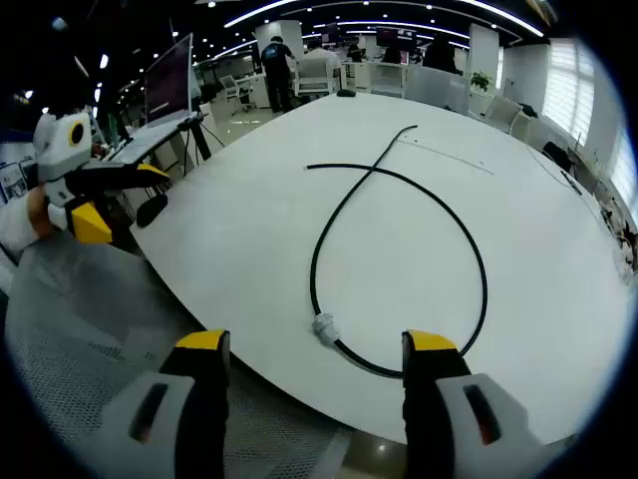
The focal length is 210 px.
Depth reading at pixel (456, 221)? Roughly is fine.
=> 28 cm
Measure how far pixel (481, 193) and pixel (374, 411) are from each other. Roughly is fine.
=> 42 cm
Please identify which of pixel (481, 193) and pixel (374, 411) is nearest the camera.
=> Pixel (374, 411)
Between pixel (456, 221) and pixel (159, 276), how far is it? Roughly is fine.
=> 50 cm
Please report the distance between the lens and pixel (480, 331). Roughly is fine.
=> 17 cm
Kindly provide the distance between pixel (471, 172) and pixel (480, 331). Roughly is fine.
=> 37 cm
